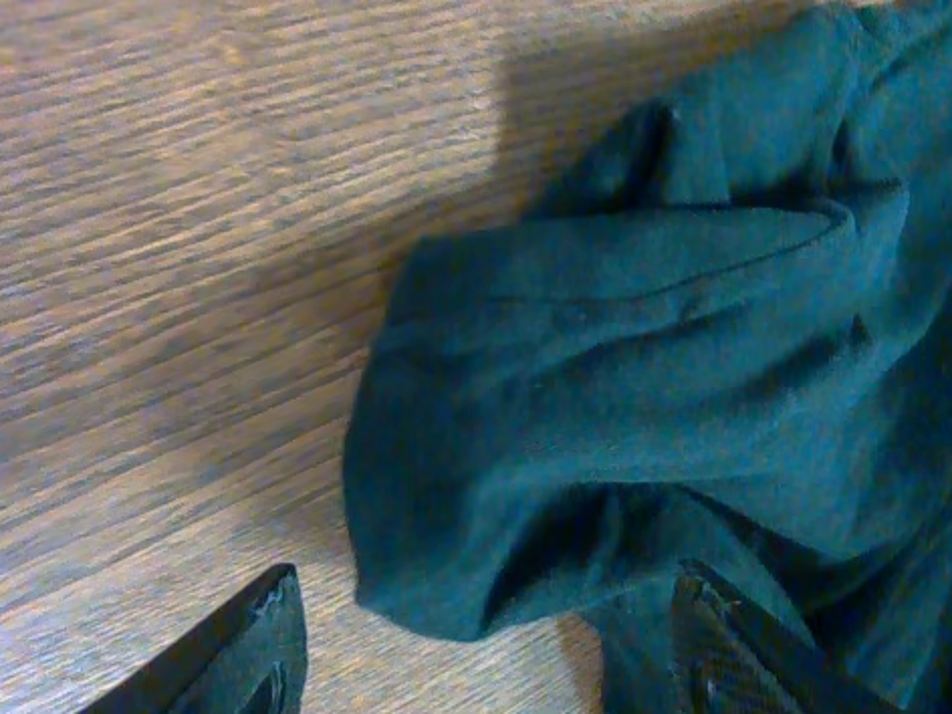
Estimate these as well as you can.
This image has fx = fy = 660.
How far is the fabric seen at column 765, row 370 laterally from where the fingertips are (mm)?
59 mm to the right
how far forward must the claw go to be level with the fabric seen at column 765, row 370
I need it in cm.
5 cm
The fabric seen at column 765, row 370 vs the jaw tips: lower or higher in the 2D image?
higher
